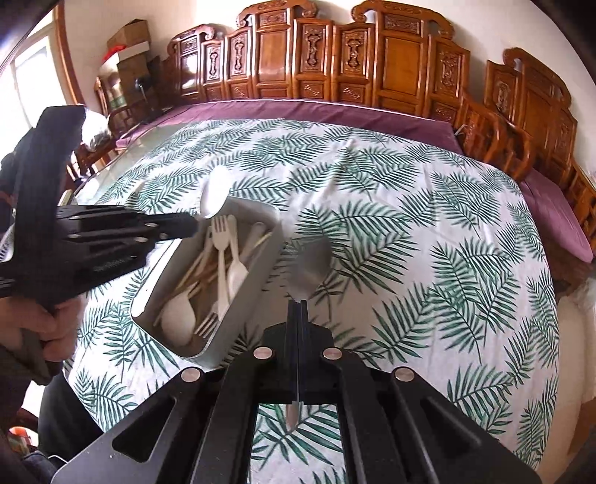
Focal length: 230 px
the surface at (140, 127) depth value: 1.149 m.
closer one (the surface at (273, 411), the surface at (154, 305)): The surface at (273, 411).
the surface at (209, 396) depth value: 0.063 m.
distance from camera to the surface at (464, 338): 0.212 m.
